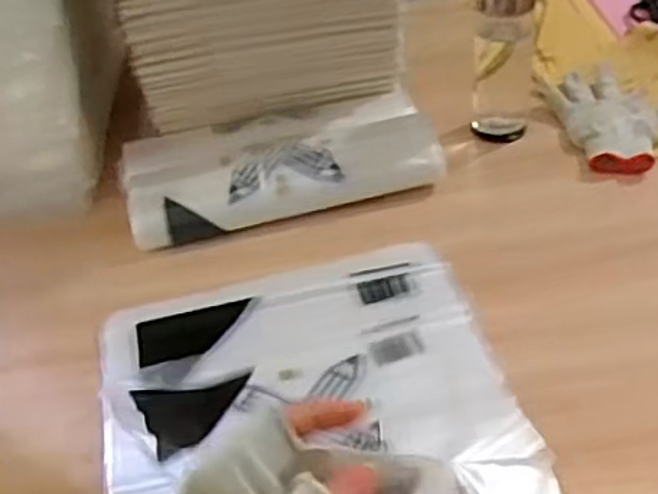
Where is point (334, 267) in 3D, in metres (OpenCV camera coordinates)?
(0.005, 0.021, 0.800)

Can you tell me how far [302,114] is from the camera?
1.015 m

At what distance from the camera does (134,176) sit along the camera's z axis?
907mm

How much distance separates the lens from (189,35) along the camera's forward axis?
0.910 meters

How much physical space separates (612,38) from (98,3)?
0.677 m

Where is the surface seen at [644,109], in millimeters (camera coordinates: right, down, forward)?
(378, -165, 965)

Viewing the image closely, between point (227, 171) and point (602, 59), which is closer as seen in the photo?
point (227, 171)

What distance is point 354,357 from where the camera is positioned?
2.353 feet

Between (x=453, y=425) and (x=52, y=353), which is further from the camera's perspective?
(x=52, y=353)

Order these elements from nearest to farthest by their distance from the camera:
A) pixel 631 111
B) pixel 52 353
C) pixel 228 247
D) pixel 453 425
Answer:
pixel 453 425 < pixel 52 353 < pixel 228 247 < pixel 631 111

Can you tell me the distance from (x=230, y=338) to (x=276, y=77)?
15.02 inches

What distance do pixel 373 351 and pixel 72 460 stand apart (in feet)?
0.883

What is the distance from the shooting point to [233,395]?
687 mm

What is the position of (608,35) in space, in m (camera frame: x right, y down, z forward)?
(0.374, -0.283, 1.077)

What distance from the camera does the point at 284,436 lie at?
311mm

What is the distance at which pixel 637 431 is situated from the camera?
725 mm

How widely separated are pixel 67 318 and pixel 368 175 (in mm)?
346

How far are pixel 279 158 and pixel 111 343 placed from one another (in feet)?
0.897

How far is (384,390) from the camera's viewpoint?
0.670 meters

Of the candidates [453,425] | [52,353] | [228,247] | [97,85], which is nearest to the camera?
[453,425]

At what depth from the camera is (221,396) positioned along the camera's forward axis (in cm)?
68.4

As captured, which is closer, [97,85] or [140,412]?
[140,412]

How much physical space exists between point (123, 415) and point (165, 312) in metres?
0.160
